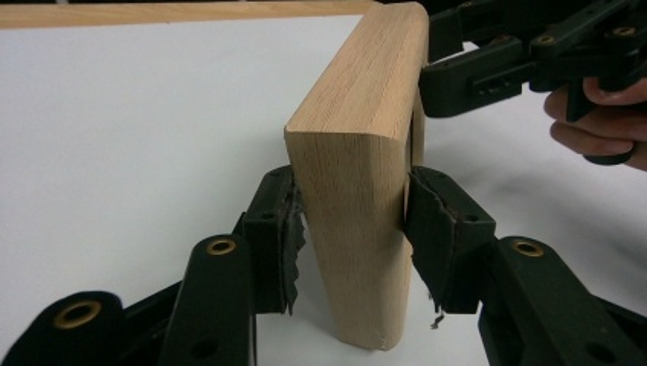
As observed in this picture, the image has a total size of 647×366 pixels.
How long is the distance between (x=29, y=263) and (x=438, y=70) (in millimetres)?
209

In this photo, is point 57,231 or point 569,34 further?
point 57,231

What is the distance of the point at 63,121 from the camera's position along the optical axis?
0.220 m

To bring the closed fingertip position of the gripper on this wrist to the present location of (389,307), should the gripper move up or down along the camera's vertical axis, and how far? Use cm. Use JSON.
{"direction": "down", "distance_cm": 4.2}

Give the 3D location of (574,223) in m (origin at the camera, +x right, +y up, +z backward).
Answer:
(0.202, -0.032, -0.264)

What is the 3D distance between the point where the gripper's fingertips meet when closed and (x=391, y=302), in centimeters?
4.2

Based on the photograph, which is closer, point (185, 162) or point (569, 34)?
point (569, 34)

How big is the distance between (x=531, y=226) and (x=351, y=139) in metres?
0.237

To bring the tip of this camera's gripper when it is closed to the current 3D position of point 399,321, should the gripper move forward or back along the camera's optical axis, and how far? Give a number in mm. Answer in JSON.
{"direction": "forward", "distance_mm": 29}

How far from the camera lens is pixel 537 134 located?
351mm

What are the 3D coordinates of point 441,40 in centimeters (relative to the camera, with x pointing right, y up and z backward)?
(6.5, 7.9, -18.1)

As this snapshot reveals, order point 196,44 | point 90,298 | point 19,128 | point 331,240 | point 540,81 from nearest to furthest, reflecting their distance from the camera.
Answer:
point 90,298 → point 331,240 → point 540,81 → point 19,128 → point 196,44

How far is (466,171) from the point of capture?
0.279m

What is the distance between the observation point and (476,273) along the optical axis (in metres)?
0.070

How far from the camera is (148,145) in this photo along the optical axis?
0.726ft

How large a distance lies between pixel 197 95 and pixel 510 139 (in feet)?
0.980

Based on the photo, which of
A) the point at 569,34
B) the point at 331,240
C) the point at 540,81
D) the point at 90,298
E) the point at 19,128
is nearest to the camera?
the point at 90,298

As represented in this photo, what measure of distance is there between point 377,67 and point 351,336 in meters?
0.117

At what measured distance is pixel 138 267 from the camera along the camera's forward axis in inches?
6.51

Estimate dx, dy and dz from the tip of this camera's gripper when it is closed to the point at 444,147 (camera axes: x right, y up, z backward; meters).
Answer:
(0.099, 0.034, -0.185)

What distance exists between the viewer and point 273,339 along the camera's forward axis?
0.157 metres

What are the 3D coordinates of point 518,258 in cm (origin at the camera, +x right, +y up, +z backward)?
(3.7, -1.4, -6.3)

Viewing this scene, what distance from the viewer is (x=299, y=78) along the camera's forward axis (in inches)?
12.65

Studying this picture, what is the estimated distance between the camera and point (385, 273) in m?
0.102

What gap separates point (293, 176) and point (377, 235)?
28mm

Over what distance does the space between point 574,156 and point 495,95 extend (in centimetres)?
25.7

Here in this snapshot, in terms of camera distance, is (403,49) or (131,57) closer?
(403,49)
